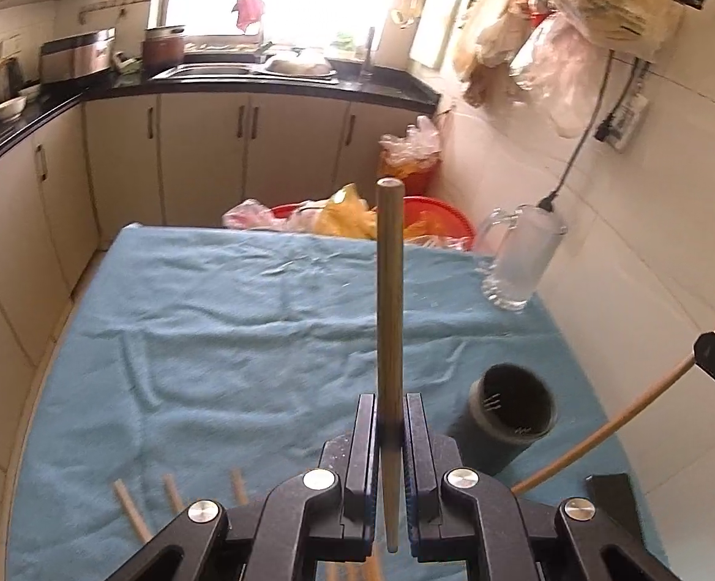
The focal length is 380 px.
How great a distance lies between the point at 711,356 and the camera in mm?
127

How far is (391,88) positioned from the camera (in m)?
1.425

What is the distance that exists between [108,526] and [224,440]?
0.481 ft

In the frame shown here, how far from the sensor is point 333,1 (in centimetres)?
145.6

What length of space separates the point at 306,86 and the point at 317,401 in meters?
1.224

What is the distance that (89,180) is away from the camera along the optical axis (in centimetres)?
127.5

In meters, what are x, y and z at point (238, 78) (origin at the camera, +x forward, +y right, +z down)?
(1.209, -0.463, -0.799)

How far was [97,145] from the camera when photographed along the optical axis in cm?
118.9

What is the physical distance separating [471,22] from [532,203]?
0.635 meters

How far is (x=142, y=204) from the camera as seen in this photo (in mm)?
1416

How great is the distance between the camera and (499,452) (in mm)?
291

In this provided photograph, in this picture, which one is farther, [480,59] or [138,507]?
[480,59]

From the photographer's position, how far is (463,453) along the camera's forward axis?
320 millimetres

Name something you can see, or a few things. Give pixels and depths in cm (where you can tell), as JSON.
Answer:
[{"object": "clear glass mug", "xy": [523, 261]}, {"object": "dark round holder", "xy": [510, 414], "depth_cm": 33.5}, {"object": "blue cloth", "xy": [210, 328], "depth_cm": 41.7}, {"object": "red basin", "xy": [437, 212], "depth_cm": 98.4}]

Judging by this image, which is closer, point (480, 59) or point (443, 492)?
point (443, 492)

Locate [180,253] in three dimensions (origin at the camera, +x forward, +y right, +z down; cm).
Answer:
(50.8, -26.0, -5.6)

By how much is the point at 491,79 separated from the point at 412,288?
0.754 meters

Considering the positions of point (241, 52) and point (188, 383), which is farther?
point (241, 52)
